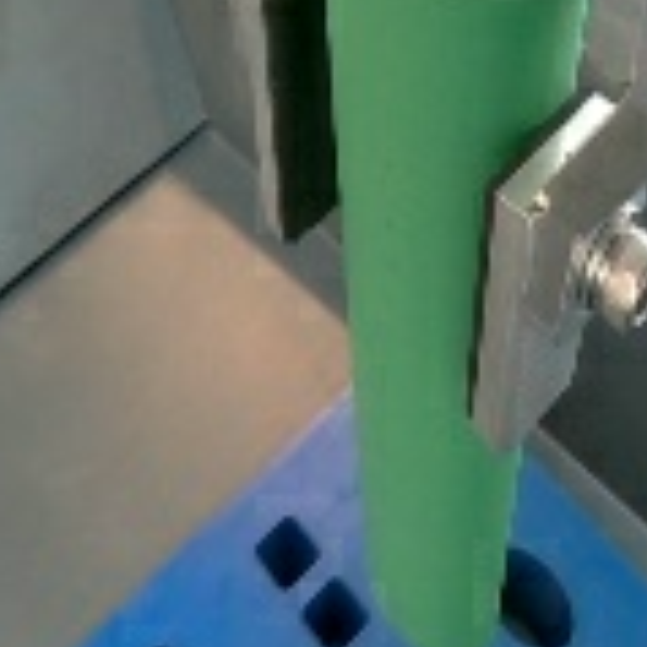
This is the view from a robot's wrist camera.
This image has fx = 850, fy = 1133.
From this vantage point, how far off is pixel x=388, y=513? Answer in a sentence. Pixel x=388, y=513 is at a depth of 17.8 centimetres.
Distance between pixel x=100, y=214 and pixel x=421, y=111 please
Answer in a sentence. As the crow flies, pixel x=100, y=214 to pixel x=421, y=111 is 47.1 centimetres.
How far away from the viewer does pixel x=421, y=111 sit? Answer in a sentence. Along the camera's viewing axis, pixel x=421, y=111 is 11.7 centimetres out.
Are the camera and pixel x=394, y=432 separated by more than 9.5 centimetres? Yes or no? Yes
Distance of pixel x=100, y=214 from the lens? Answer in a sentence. The photo places pixel x=100, y=214 at a depth of 56.1 centimetres.
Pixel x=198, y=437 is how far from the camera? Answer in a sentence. The camera is separated from pixel x=198, y=437 by 47.3 centimetres.
